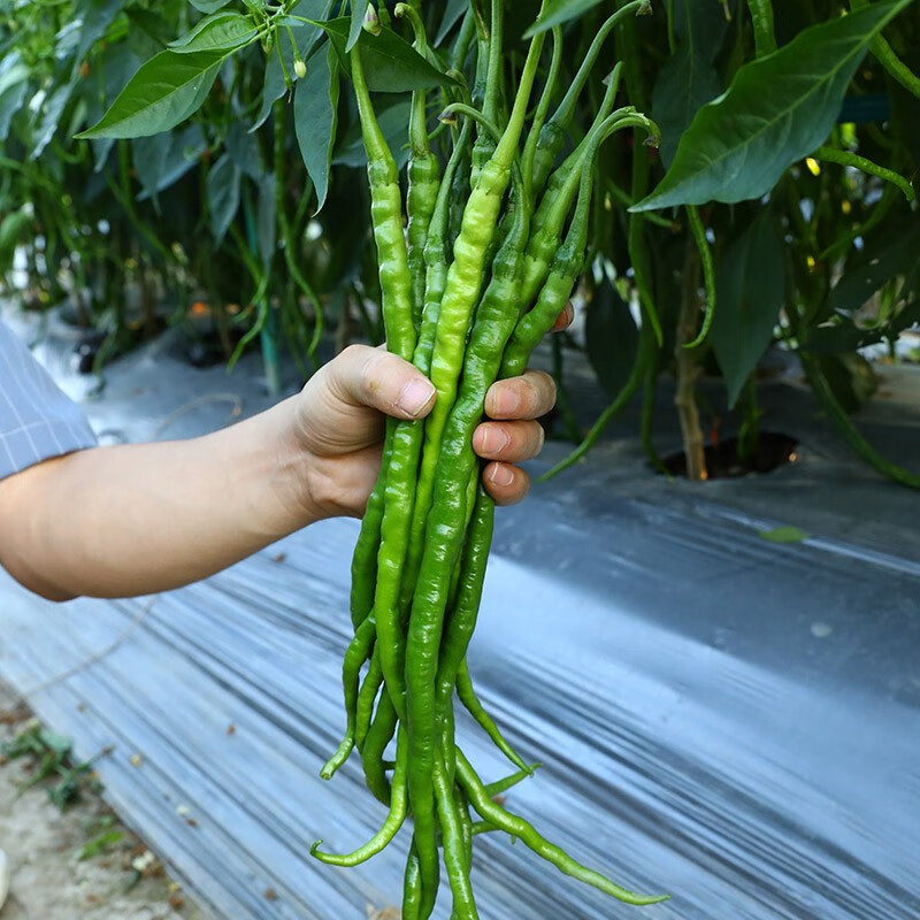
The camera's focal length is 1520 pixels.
Query: Who's closer to the camera, the long thin chili pepper at (434, 428) or the green leaf at (749, 300)?
Result: The long thin chili pepper
Query: Which of these is closer to the viewer: pixel (828, 520) or pixel (805, 736)?
Result: Pixel (805, 736)
Query: What's the distance to pixel (78, 531) from the camera position?
Result: About 90.2 centimeters
